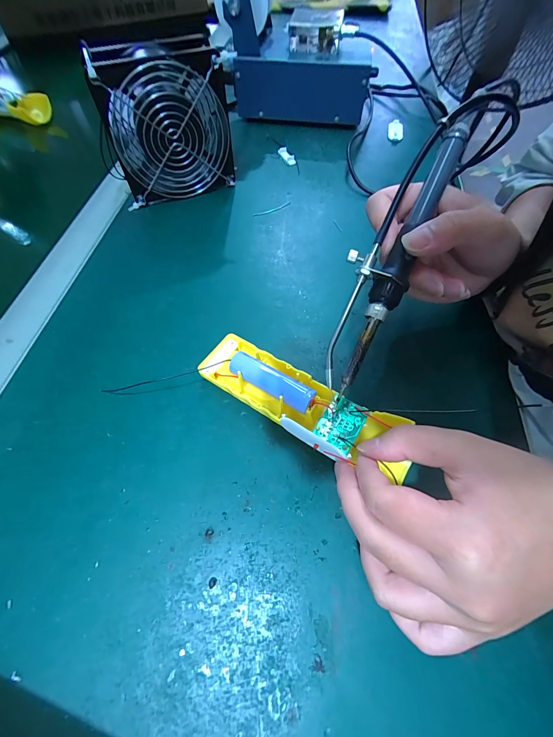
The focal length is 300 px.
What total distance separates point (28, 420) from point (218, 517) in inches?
6.42

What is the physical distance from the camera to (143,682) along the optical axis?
159mm

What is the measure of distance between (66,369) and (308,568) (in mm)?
239

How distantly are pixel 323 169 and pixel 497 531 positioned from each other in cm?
42.4

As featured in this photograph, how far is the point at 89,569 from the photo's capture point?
183mm

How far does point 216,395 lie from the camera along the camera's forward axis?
0.787 feet

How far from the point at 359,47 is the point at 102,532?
596 millimetres

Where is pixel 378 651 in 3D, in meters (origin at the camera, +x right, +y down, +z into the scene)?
(0.055, 0.154, 0.165)

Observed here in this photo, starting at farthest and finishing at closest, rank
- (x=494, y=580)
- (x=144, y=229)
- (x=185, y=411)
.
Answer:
(x=144, y=229) → (x=185, y=411) → (x=494, y=580)

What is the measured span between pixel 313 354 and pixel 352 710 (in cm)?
21.3

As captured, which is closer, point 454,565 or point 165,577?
point 454,565

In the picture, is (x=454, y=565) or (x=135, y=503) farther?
(x=135, y=503)

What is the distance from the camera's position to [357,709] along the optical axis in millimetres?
155

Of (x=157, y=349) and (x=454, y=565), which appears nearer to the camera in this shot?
(x=454, y=565)

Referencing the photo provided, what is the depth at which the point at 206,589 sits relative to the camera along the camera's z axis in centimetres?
17.9

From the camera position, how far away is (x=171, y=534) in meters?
0.19

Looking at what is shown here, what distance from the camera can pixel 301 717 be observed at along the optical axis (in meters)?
0.15

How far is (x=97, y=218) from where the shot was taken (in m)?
0.34

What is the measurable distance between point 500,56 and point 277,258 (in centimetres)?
66.9

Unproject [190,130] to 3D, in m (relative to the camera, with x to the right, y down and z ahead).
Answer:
(-0.087, -0.241, 0.306)

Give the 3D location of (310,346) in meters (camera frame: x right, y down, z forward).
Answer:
(0.030, -0.019, 0.263)

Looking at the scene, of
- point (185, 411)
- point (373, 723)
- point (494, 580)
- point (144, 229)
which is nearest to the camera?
point (494, 580)

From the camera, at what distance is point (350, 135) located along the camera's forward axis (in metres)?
0.43
